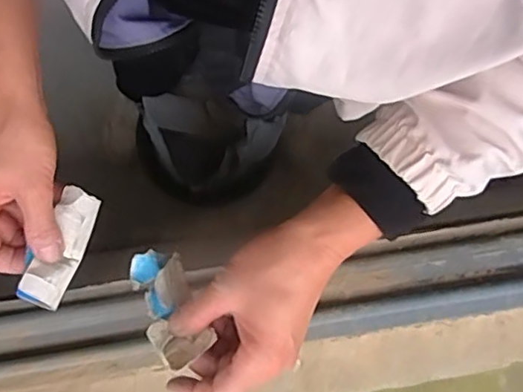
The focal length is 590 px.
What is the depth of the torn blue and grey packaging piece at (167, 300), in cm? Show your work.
Edges: (138, 253), (192, 364)
Actual span ~ 9.1 cm
Span in pixels = sqrt((192 - 138)**2 + (364 - 253)**2) = 123 px
Distance from the camera = focal length * actual span / span in pixels = 590 * 9.1 / 123 = 43.7 cm
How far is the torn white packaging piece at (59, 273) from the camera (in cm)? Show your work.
Edges: (88, 193), (31, 304)
Actual span ~ 9.2 cm
Span in pixels = sqrt((88 - 31)**2 + (304 - 193)**2) = 125 px
Distance from the camera = focal length * actual span / span in pixels = 590 * 9.2 / 125 = 43.4 cm
